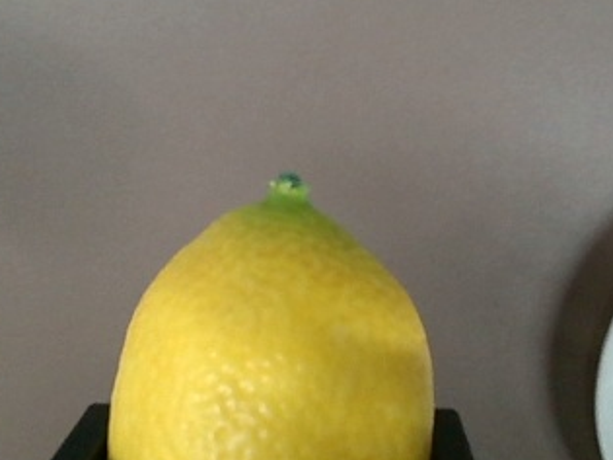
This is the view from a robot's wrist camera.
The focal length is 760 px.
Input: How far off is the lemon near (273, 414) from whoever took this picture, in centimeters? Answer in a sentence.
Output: The lemon near (273, 414) is at a depth of 12 cm.
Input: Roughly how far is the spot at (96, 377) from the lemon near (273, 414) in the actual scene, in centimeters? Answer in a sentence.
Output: The distance of the spot at (96, 377) from the lemon near (273, 414) is about 25 cm.
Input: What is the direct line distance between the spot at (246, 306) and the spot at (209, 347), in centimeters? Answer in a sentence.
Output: Taking depth into account, the spot at (246, 306) and the spot at (209, 347) are 1 cm apart.
